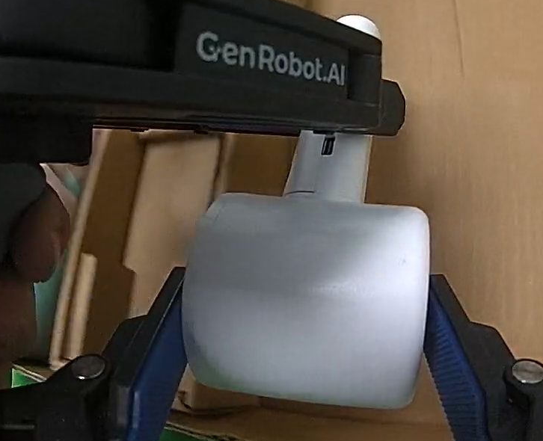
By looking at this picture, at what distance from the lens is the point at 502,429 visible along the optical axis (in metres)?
0.07

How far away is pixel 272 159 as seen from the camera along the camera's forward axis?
21.3 cm

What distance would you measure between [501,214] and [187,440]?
0.545ft

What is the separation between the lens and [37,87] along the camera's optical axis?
4.4 cm

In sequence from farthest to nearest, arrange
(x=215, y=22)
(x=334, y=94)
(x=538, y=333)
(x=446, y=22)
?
(x=446, y=22) > (x=538, y=333) > (x=334, y=94) > (x=215, y=22)

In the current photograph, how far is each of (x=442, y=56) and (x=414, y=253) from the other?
0.15 metres

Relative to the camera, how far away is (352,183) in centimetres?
12.8

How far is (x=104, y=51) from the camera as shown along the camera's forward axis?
0.166 feet

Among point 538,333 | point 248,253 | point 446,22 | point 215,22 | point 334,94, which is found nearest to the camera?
point 215,22

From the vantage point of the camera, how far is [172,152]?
205 mm

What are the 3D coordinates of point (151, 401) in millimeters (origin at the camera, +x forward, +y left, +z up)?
(83, 23, -35)

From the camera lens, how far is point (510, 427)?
6.6 cm

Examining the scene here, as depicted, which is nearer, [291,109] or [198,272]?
[291,109]

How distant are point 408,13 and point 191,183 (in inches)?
5.77

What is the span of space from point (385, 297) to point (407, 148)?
0.12 m

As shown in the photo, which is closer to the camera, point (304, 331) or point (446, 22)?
point (304, 331)

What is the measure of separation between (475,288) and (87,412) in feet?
0.47

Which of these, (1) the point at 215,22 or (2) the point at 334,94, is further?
(2) the point at 334,94

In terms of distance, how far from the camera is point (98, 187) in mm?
187

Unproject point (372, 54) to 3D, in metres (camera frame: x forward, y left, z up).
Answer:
(0.088, -0.020, 0.033)

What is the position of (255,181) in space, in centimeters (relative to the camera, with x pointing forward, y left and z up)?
(20.2, 0.7, 1.7)

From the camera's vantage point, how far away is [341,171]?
128mm
